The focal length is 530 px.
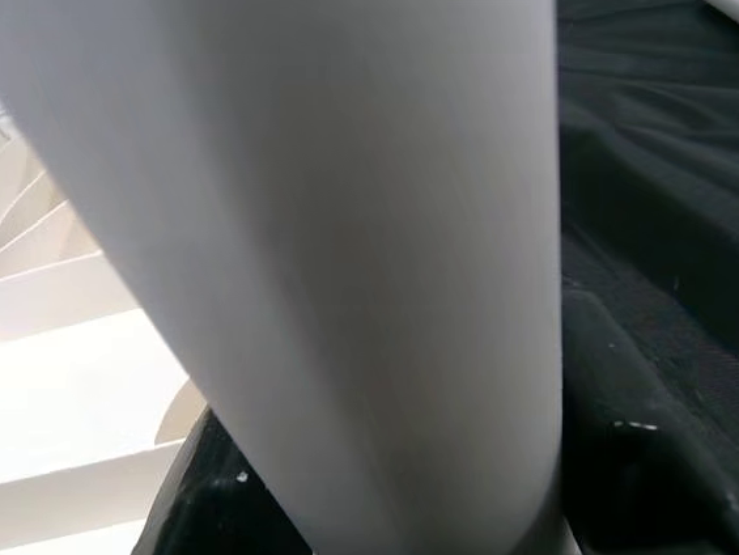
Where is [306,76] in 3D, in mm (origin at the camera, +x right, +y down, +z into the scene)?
(-5, -17, 43)

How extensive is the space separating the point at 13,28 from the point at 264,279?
0.097 ft

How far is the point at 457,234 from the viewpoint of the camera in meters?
0.05

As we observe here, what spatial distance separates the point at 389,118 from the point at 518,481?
1.58 inches

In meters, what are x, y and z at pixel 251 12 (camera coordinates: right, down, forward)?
(-0.009, -0.020, 0.040)

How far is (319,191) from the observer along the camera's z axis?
1.88 inches

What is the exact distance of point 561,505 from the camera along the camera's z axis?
0.06 metres

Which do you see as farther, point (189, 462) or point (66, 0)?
point (189, 462)

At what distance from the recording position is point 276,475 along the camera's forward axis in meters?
0.06

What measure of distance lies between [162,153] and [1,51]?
1.5 cm

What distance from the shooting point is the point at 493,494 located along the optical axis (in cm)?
5.7

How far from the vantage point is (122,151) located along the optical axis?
4.9cm

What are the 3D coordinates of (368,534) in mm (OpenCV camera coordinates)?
(0, 29, 59)

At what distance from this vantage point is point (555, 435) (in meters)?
0.06

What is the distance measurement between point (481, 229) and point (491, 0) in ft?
0.07

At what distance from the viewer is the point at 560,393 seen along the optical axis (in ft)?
0.19

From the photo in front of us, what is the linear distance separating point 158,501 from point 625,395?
0.178ft

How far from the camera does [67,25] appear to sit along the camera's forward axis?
0.139ft
